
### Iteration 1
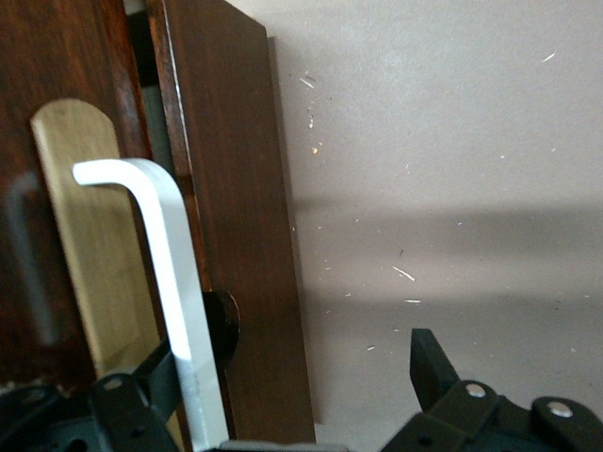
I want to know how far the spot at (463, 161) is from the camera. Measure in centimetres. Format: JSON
{"estimate_cm": 22.4}
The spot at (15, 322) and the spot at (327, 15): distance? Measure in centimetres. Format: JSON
{"estimate_cm": 22.8}
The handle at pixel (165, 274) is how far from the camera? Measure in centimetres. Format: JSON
{"estimate_cm": 11.4}
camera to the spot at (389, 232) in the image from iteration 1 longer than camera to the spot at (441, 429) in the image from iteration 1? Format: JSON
{"estimate": true}
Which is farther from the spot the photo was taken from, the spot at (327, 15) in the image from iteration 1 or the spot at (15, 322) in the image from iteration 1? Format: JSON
{"estimate": "spot at (327, 15) in the image from iteration 1"}

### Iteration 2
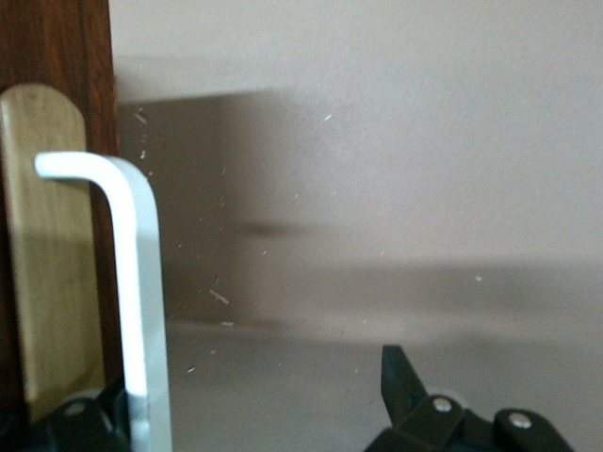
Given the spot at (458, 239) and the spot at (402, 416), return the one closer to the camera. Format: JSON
{"estimate": "spot at (402, 416)"}
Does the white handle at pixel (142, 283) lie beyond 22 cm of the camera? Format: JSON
{"estimate": false}
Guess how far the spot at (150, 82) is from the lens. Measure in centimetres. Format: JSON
{"estimate_cm": 26.6}
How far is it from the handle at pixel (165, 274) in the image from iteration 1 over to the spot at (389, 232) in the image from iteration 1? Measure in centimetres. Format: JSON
{"estimate_cm": 17.0}
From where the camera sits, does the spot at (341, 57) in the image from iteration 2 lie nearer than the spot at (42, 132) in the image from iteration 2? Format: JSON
{"estimate": false}
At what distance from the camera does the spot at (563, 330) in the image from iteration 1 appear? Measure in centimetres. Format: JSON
{"estimate_cm": 22.8}
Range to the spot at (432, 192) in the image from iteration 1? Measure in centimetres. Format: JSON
{"estimate_cm": 23.4}
